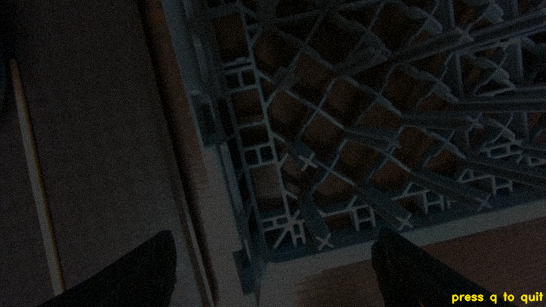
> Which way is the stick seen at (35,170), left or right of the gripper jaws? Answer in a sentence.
The answer is left.
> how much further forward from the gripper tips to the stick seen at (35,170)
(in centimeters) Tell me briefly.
Roughly 14.6 cm ahead of the tips.
